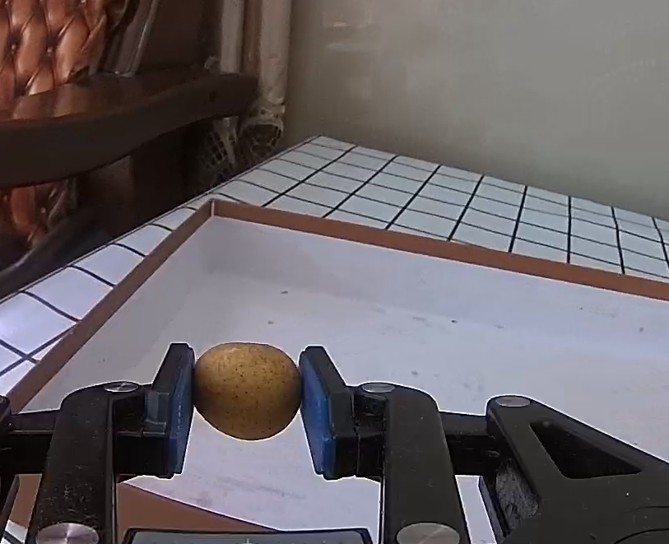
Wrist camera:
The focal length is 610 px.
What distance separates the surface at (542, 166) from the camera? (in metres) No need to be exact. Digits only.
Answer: 0.64
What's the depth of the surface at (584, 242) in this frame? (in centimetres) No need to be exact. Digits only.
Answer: 49
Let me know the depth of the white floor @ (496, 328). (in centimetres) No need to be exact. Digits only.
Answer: 34
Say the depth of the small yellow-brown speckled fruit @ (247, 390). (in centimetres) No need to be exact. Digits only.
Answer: 13
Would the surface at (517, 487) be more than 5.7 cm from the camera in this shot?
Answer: yes
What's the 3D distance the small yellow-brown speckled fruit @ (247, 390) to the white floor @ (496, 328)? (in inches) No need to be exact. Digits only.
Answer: 9
